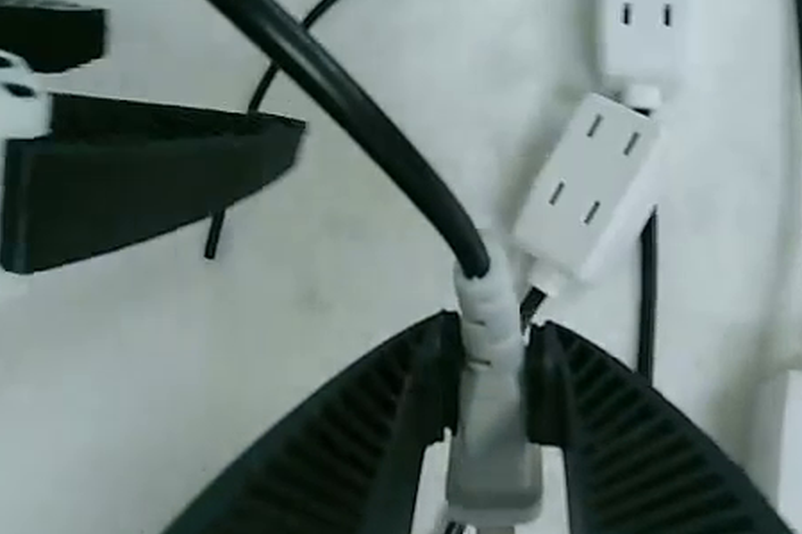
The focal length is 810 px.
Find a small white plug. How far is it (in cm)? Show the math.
Pixel: (584, 215)
Edge pixels: (539, 289), (641, 114)
Apparent size = √((641 − 539)² + (289 − 114)²) = 203 px
Real size ≈ 5.8 cm
Distance from the camera = focal length × real size / apparent size = 810 × 5.8 / 203 = 23.1 cm
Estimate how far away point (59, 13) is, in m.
0.166
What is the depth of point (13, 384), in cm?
25.2
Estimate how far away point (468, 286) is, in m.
0.122
